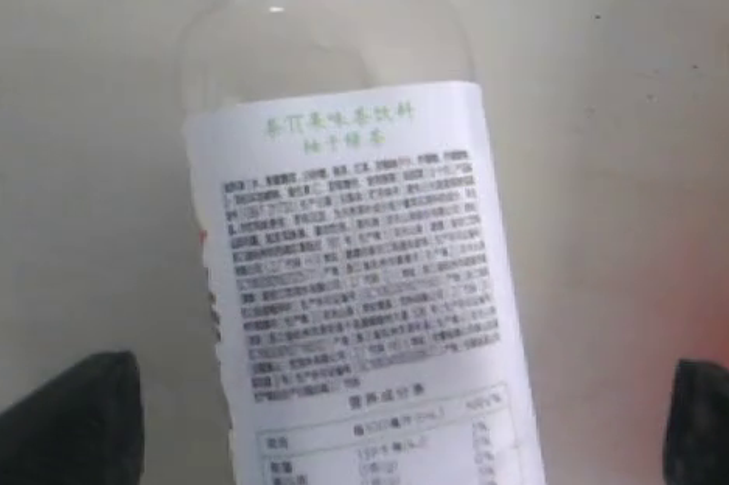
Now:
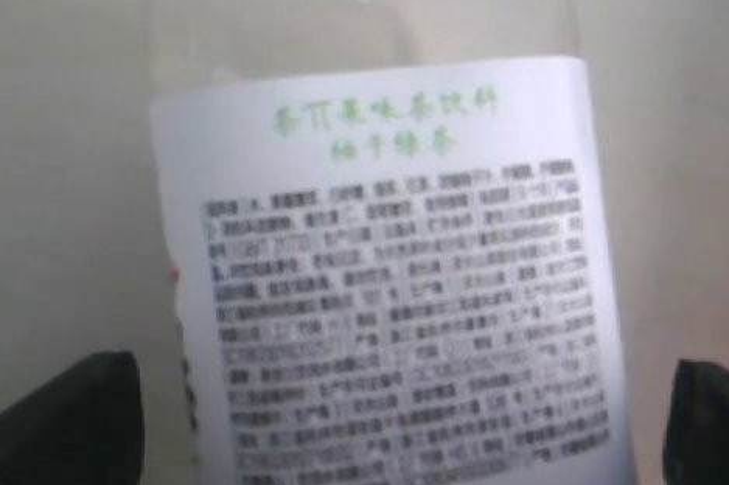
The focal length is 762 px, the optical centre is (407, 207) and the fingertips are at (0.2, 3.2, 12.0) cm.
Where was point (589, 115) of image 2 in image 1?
[482, 121]
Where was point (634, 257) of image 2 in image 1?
[544, 232]
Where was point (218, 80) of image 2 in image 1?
[227, 102]
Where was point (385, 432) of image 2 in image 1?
[345, 331]
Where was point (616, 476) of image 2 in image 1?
[504, 365]
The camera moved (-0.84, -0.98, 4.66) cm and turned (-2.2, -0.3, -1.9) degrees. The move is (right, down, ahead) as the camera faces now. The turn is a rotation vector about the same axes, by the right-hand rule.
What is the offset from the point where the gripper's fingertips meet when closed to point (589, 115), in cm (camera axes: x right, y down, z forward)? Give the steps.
In image 1: (482, 121)
Lens distortion: small
Corrected for the turn = (482, 121) rotated by (2.2, 0.3, 1.9) degrees = (490, 94)
Disparity in x = 490 - 589 = -99 px
Pixels from centre = 490 - 407 = 83 px
Depth = (focal length * move right - pixels from centre * move ahead) / disparity = (762 * (-0.84) - 83 * 4.66) / (-99) = (-640.08 - 386.78) / (-99) = -1026.86 / (-99) = 10.4 cm
Right of the camera = (x - centre x) * depth / focal length = (589 - 407) * 10.4 / 762 = 2.5 cm
Down from the camera = (y - centre y) * depth / focal length = (115 - 207) * 10.4 / 762 = -1.3 cm
From the fingertips = (right, down, depth) - fingertips = (2.5, -1.3, 10.4) - (0.2, 3.2, 12.0) = (2.3, -4.5, -1.6) cm
Between the fingers? no
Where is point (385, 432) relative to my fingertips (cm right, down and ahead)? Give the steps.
In image 1: (345, 331)
Lens distortion: small
Corrected for the turn = (345, 331) rotated by (2.2, 0.3, 1.9) degrees = (346, 299)
Disparity in y = 299 - 432 = -133 px
Pixels from centre = 299 - 207 = 92 px
Depth = (focal length * move down - pixels from centre * move ahead) / disparity = (762 * (-0.98) - 92 * 4.66) / (-133) = (-746.76 - 428.72) / (-133) = -1175.48 / (-133) = 8.8 cm
Right of the camera = (x - centre x) * depth / focal length = (385 - 407) * 8.8 / 762 = -0.3 cm
Down from the camera = (y - centre y) * depth / focal length = (432 - 207) * 8.8 / 762 = 2.6 cm
From the fingertips = (right, down, depth) - fingertips = (-0.3, 2.6, 8.8) - (0.2, 3.2, 12.0) = (-0.5, -0.6, -3.2) cm
Between the fingers? maybe
